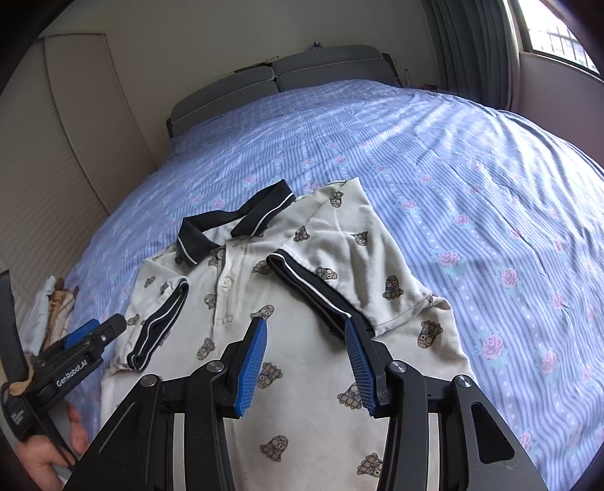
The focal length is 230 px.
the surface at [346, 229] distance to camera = 23.1 centimetres
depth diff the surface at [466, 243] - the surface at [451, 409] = 12.9 centimetres
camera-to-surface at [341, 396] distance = 13.7 centimetres
